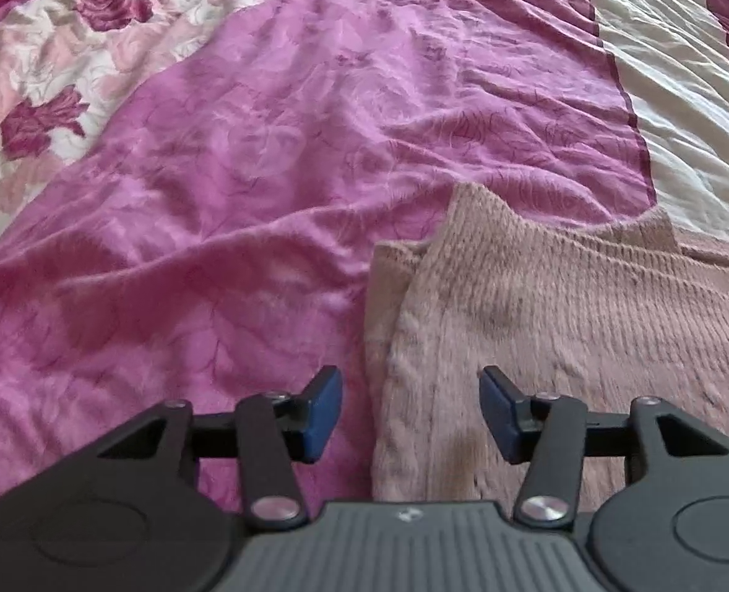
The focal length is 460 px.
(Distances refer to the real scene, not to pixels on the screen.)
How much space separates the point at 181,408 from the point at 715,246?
1.101 feet

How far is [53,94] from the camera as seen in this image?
1.040ft

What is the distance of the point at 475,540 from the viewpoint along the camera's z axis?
0.054 m

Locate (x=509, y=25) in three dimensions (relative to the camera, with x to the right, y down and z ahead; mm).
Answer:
(168, -324, 462)

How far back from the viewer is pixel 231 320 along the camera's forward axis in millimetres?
206

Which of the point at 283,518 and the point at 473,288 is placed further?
the point at 473,288

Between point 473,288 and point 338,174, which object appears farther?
point 338,174

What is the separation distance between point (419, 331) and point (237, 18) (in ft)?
1.376

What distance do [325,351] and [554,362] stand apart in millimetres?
101

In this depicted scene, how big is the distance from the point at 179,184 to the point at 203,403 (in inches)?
5.75

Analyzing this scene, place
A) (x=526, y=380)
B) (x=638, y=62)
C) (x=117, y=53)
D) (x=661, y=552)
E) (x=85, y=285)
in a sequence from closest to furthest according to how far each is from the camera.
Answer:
(x=661, y=552) → (x=526, y=380) → (x=85, y=285) → (x=117, y=53) → (x=638, y=62)

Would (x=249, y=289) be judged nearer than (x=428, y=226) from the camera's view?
Yes

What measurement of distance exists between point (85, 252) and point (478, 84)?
333 mm

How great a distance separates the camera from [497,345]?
0.647 feet

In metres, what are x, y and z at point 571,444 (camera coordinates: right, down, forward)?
(0.037, 0.028, 0.076)

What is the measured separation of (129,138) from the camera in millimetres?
292

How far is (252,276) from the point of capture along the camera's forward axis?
0.708ft

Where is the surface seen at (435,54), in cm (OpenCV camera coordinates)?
(6.5, -23.0, 39.2)

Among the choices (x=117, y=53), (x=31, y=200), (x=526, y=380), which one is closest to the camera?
(x=526, y=380)

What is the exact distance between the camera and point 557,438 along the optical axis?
78mm

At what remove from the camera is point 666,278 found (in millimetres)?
227

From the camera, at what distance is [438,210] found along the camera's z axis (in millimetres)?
266

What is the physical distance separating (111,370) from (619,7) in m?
0.746
